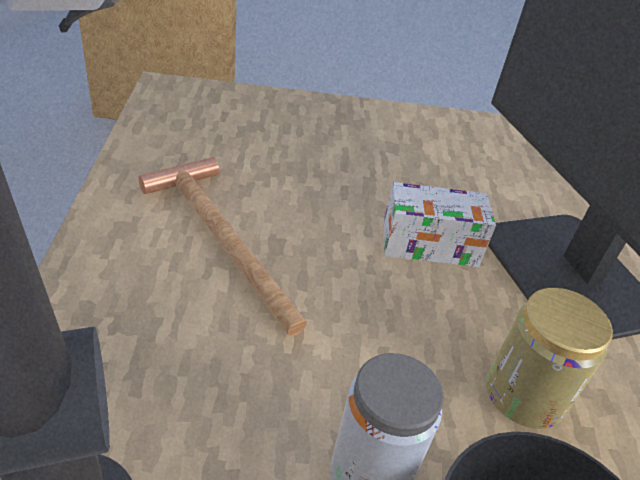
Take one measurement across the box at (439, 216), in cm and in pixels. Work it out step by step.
Actual size ≈ 9.6 cm
Opposite edges: (435, 261), (443, 188)
Size in pixels = √((443 − 435)² + (261 − 188)²) = 73 px
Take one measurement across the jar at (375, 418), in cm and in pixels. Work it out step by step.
Actual size ≈ 7.1 cm
Opposite edges: (344, 411), (434, 433)
Size in pixels = √((434 − 344)² + (433 − 411)²) = 93 px
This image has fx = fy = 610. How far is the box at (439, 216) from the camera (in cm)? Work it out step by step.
Depth = focal length × actual size ÷ size in pixels = 610 × 9.6 ÷ 73 = 80.2 cm
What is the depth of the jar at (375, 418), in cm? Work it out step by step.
Depth = focal length × actual size ÷ size in pixels = 610 × 7.1 ÷ 93 = 46.6 cm
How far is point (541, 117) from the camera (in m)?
0.825
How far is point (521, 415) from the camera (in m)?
0.617
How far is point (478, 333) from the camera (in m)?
0.721
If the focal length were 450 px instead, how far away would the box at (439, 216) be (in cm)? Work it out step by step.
Depth = focal length × actual size ÷ size in pixels = 450 × 9.6 ÷ 73 = 59.2 cm
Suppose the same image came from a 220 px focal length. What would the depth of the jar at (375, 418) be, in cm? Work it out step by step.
Depth = focal length × actual size ÷ size in pixels = 220 × 7.1 ÷ 93 = 16.8 cm
